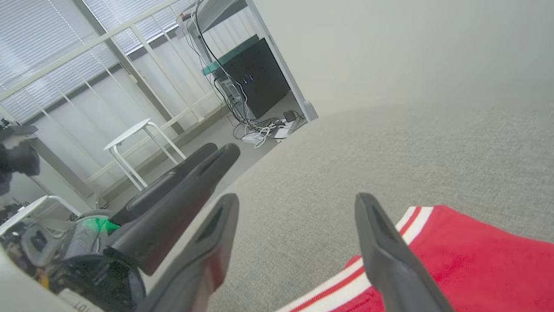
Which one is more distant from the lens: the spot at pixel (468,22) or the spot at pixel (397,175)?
the spot at pixel (468,22)

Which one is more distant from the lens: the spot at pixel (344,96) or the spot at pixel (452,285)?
the spot at pixel (344,96)

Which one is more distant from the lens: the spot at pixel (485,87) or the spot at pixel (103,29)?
the spot at pixel (103,29)

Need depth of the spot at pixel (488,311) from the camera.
roughly 12.7 centimeters

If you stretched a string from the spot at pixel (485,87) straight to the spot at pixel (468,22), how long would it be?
roughly 15.1 centimeters

